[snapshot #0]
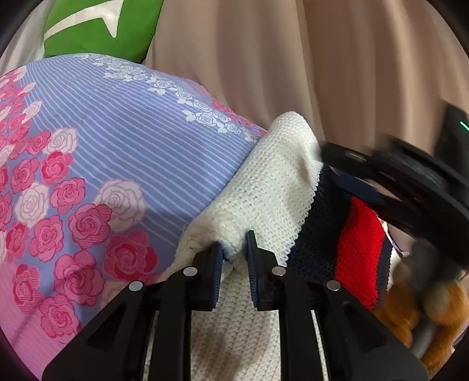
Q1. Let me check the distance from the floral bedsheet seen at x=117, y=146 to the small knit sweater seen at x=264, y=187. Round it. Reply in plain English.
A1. The distance separating the floral bedsheet seen at x=117, y=146 and the small knit sweater seen at x=264, y=187 is roughly 13 cm.

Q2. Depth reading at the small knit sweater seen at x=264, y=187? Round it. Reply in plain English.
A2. Relative to the camera, the small knit sweater seen at x=264, y=187 sits at a depth of 14 cm.

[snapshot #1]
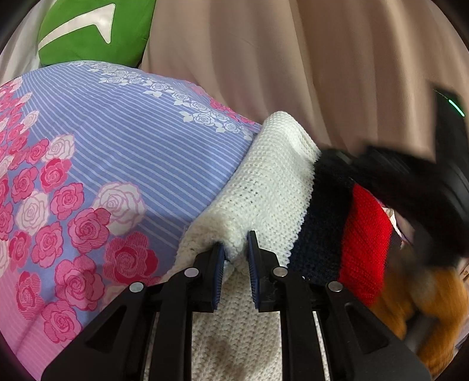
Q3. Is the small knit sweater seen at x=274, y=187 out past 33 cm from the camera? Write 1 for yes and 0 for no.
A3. 0

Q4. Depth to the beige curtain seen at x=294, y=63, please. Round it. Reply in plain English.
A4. From where the picture was taken, the beige curtain seen at x=294, y=63 is about 22 cm away.

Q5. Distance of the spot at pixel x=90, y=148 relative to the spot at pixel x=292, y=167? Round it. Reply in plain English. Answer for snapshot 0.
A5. Going straight from the spot at pixel x=292, y=167 to the spot at pixel x=90, y=148 covers 18 cm.

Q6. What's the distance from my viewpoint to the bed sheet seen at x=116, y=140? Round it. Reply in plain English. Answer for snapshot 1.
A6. The bed sheet seen at x=116, y=140 lies at roughly 13 cm from the camera.

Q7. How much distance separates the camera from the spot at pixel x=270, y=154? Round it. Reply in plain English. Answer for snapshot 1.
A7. The distance from the camera to the spot at pixel x=270, y=154 is 16 cm.

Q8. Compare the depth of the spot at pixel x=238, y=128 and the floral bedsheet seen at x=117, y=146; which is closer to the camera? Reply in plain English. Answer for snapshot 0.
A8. Between the spot at pixel x=238, y=128 and the floral bedsheet seen at x=117, y=146, the lens is nearest to the floral bedsheet seen at x=117, y=146.

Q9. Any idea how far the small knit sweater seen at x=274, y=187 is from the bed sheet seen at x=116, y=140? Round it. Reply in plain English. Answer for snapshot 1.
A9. A string stretched from the small knit sweater seen at x=274, y=187 to the bed sheet seen at x=116, y=140 would measure 14 cm.

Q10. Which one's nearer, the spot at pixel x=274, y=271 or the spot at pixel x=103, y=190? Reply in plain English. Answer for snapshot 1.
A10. Out of the spot at pixel x=274, y=271 and the spot at pixel x=103, y=190, closest to the camera is the spot at pixel x=274, y=271.

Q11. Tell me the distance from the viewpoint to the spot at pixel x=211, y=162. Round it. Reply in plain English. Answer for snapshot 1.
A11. Seen from the camera, the spot at pixel x=211, y=162 lies at a depth of 16 cm.

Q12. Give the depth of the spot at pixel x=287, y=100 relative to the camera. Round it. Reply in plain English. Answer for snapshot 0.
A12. Seen from the camera, the spot at pixel x=287, y=100 lies at a depth of 27 cm.

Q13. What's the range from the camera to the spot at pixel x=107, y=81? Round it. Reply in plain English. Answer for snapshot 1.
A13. The distance from the camera to the spot at pixel x=107, y=81 is 17 cm.

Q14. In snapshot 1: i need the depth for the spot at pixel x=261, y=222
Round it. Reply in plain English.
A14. The spot at pixel x=261, y=222 has a depth from the camera of 13 cm.

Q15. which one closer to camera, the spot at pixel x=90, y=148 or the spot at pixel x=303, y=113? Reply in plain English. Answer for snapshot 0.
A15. Of the spot at pixel x=90, y=148 and the spot at pixel x=303, y=113, the one in front from the camera's view is the spot at pixel x=90, y=148.

